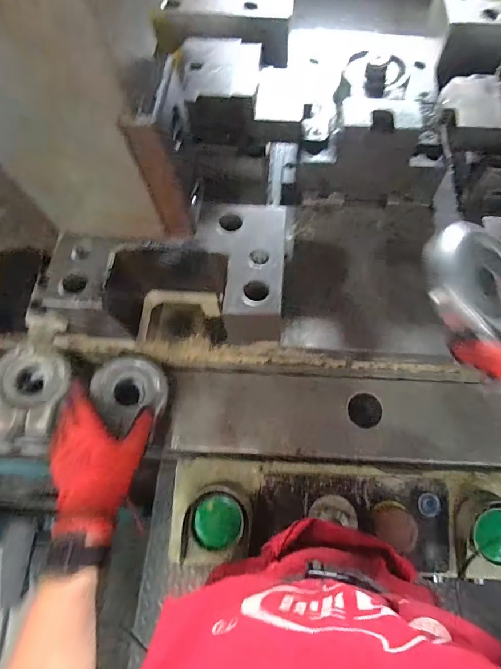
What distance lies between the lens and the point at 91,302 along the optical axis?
15.79 inches

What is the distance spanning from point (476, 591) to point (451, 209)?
1.296 m

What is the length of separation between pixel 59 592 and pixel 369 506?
37.0 cm

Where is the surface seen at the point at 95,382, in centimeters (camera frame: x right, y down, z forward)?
(-20.0, 5.9, 54.0)

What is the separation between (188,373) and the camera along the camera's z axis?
606 millimetres

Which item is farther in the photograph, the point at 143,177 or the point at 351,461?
the point at 351,461

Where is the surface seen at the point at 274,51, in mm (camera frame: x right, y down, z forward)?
(37, -430, 569)

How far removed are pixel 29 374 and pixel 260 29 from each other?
1.946 ft

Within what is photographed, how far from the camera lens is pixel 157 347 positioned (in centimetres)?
58.5

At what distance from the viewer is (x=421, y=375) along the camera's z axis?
55.6 centimetres

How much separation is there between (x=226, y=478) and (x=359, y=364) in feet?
0.799

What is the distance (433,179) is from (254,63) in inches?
10.79

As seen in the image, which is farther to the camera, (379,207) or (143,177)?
(379,207)

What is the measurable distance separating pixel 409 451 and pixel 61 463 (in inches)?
17.11

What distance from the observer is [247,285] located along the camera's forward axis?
401 millimetres

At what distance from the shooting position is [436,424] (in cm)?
54.9

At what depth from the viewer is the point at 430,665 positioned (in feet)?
0.729

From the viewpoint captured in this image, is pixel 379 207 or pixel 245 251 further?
pixel 379 207

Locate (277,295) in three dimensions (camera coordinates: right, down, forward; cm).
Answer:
(2.8, -4.0, 39.5)

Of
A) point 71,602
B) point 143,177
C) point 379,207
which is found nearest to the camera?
point 143,177

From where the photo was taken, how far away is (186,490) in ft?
1.880

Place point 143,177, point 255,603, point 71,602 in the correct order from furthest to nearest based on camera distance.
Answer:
point 71,602
point 255,603
point 143,177

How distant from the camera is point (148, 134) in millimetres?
201
